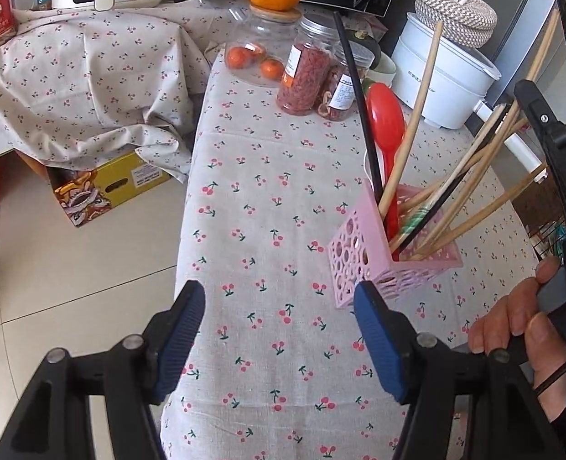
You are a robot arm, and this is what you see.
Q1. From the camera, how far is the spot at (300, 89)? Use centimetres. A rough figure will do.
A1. 35 cm.

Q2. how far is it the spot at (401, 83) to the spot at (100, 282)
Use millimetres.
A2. 736 mm.

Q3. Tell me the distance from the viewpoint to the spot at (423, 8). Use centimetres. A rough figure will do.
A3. 33 cm.

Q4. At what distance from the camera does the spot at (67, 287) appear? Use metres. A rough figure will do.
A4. 0.46 m.

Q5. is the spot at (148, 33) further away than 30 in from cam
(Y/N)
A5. N.

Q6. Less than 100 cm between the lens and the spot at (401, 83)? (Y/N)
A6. Y.

